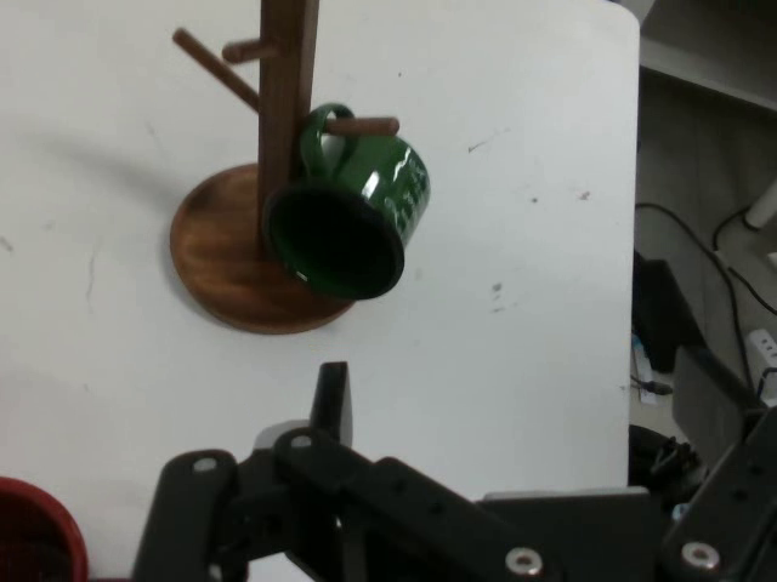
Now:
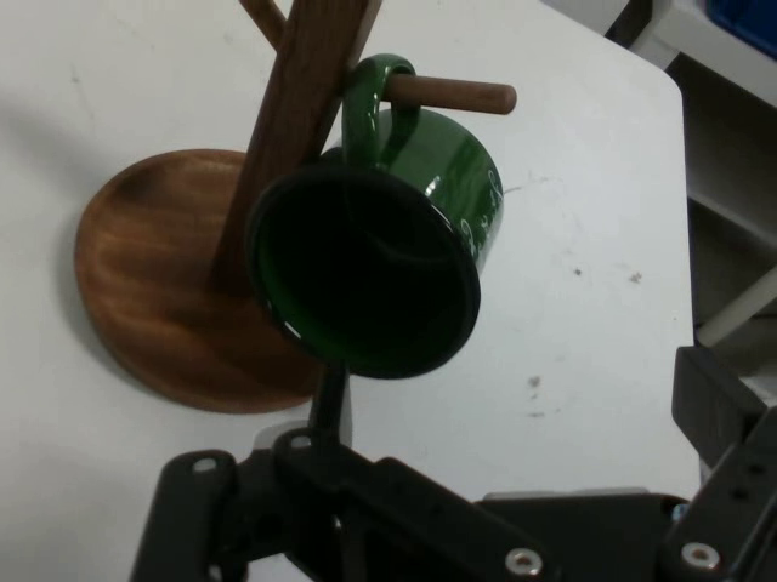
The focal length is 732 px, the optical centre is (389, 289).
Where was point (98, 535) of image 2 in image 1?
[213, 413]
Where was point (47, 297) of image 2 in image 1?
[161, 280]
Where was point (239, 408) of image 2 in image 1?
[286, 331]
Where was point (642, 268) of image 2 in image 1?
[591, 188]
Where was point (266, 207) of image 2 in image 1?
[270, 209]
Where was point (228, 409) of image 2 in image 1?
[280, 333]
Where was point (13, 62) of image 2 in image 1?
[110, 126]
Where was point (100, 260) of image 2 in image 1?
[187, 252]
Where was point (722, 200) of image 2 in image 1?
[755, 87]
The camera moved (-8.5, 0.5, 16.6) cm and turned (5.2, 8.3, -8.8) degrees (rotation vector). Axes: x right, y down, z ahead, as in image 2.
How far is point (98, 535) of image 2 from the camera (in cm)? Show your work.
In image 1: (213, 413)
Lens distortion: small
With the camera's turn undone = (213, 413) rotated by (-5.2, -8.3, 8.8) degrees = (68, 451)
Disparity in y = 451 - 535 = -84 px
Pixels from centre = 451 - 289 = 162 px
Depth = (focal length × move down - pixels from centre × move ahead) / disparity = (732 × 0.5 - 162 × 16.6) / (-84) = (366 - 2689.2) / (-84) = -2323.2 / (-84) = 27.7 cm
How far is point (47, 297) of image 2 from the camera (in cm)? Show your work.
In image 1: (161, 280)
Lens distortion: small
With the camera's turn undone = (161, 280) rotated by (-5.2, -8.3, 8.8) degrees = (38, 302)
Disparity in x = 38 - 47 = -9 px, too small to triangulate
Depth ≈ 33.0 cm
